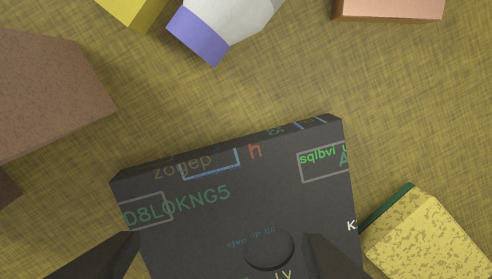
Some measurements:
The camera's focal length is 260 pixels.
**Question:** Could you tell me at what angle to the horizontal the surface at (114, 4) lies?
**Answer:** Approx. 0°

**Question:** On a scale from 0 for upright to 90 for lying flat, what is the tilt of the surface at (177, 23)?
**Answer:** Approx. 48°

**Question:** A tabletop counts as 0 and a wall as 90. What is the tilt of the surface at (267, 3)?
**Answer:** Approx. 49°

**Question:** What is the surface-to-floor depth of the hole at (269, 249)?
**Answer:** Approx. 0.3 centimetres

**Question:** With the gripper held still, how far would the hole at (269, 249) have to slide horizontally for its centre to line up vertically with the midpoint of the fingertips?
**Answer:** Approx. 6.4 centimetres

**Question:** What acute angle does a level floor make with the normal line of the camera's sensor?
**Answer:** Approx. 73°

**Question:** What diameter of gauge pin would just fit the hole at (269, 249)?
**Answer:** Approx. 3.5 centimetres

